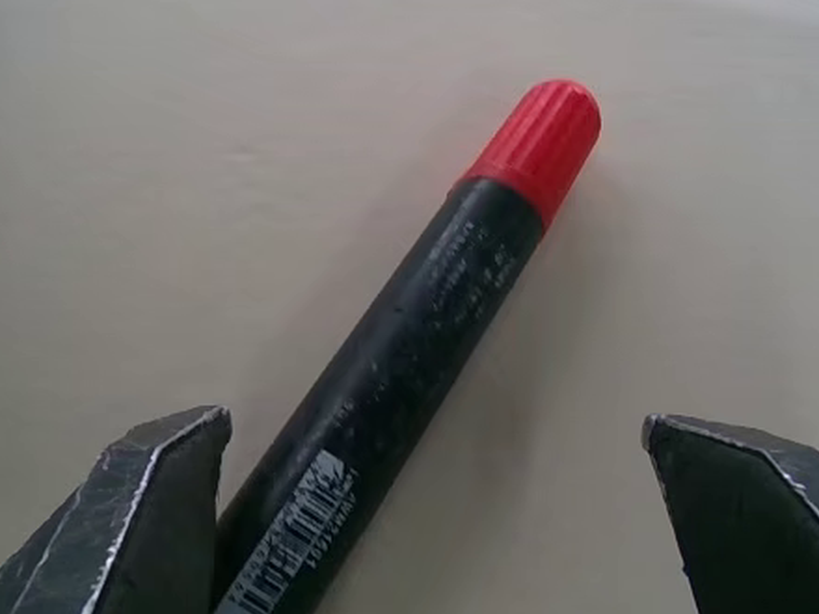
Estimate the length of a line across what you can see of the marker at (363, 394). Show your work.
Actual size ≈ 1.9 cm
Edge pixels: (324, 370), (424, 431)
Size in the image = sqrt((424 - 324)^2 + (431 - 370)^2) = 117 px
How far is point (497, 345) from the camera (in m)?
0.137
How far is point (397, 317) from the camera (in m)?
0.121
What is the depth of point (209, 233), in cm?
13.5
